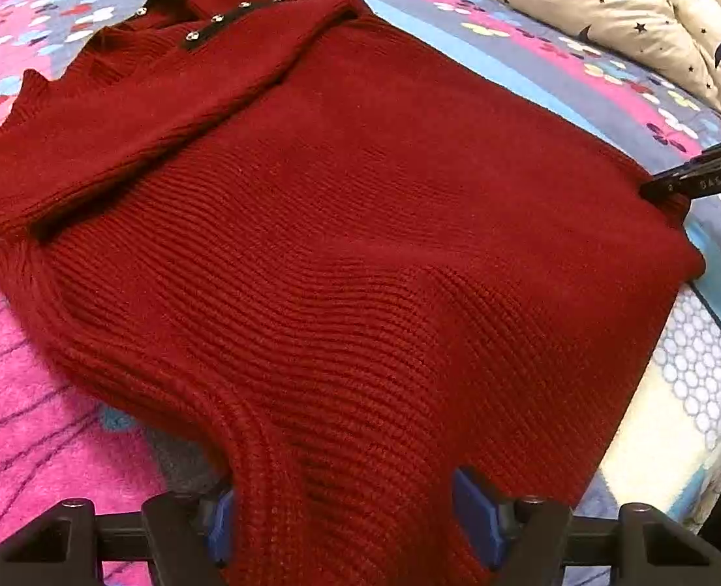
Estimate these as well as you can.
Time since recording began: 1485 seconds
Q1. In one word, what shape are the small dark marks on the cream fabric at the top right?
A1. Stars

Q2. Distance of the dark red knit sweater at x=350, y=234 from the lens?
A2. Around 0.292 m.

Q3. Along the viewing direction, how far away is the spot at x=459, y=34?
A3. 0.641 m or so.

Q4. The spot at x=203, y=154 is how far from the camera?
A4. It's roughly 0.338 m from the lens.

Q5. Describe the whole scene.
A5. A dark red ribbed knit garment lies partly folded on a bright blanket with pink, blue and cream areas. Black gripper fingers with blue inner pads show at the bottom edge, and another dark tool touches the garment at the right. Cream fabric with dark stars and moons is in the top right corner.

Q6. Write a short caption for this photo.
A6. A robot's gripper reaches toward a dark red ribbed sweater lying on a colorful patterned blanket.

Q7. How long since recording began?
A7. It has been 1485 seconds since recording began.

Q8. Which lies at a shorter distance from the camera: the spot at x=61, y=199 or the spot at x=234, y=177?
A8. The spot at x=61, y=199 is in front.

